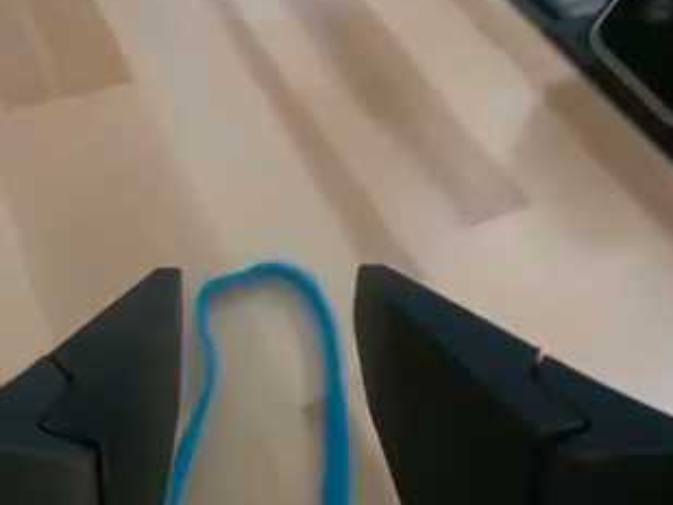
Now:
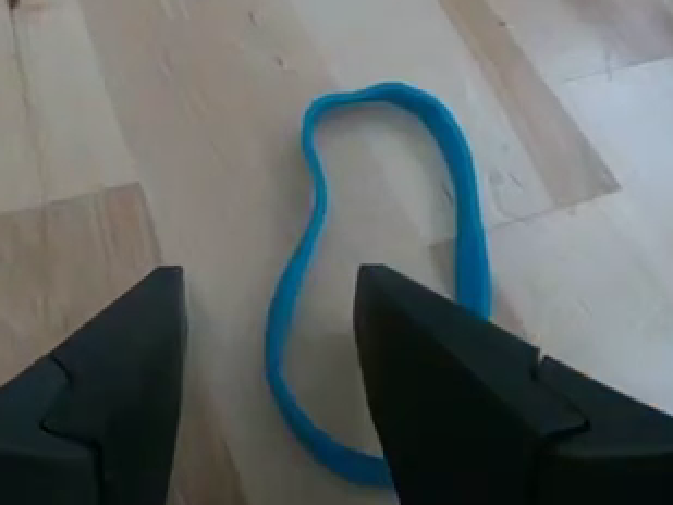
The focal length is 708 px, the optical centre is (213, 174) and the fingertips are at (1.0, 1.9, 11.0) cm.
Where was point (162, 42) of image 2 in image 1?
[78, 230]
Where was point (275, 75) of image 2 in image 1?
[176, 256]
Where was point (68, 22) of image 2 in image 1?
out of view
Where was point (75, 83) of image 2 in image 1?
[3, 274]
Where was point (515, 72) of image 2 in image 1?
[376, 237]
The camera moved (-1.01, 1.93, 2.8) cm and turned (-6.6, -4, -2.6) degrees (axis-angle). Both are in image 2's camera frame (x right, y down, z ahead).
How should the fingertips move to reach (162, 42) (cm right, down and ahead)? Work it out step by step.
Match in image 1: (78, 230)
Lens distortion: small
With the camera's turn undone = (78, 230) rotated by (6.6, 4, 2.6) degrees = (128, 143)
Shift in y = 143 - 42 = 101 px
Pixels from centre = 143 - 174 = -31 px
Depth = (focal length × move down - pixels from centre × move ahead) / shift = (708 × 1.93 - (-31) × 2.8) / 101 = (1366.44 - (-86.8)) / 101 = 1453.24 / 101 = 14.4 cm
Right of the camera = (x - centre x) × depth / focal length = (162 - 213) × 14.4 / 708 = -1.0 cm
Down from the camera = (y - centre y) × depth / focal length = (42 - 174) × 14.4 / 708 = -2.7 cm
From the fingertips = (right, down, depth) - fingertips = (-1.0, -2.7, 14.4) - (1.0, 1.9, 11.0) = (-2.0, -4.6, 3.4) cm
Would the fingertips close on that exact spot? no
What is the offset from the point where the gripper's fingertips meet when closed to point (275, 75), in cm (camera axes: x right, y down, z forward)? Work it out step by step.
Match in image 1: (176, 256)
Lens distortion: small
With the camera's turn undone = (176, 256) rotated by (6.6, 4, 2.6) degrees = (224, 173)
Shift in y = 173 - 75 = 98 px
Pixels from centre = 173 - 174 = -1 px
Depth = (focal length × move down - pixels from centre × move ahead) / shift = (708 × 1.93 - (-1) × 2.8) / 98 = (1366.44 - (-2.8)) / 98 = 1369.24 / 98 = 14.0 cm
Right of the camera = (x - centre x) × depth / focal length = (275 - 213) × 14.0 / 708 = 1.2 cm
Down from the camera = (y - centre y) × depth / focal length = (75 - 174) × 14.0 / 708 = -2.0 cm
From the fingertips = (right, down, depth) - fingertips = (1.2, -2.0, 14.0) - (1.0, 1.9, 11.0) = (0.2, -3.9, 3.0) cm
Would the fingertips close on that exact spot? no
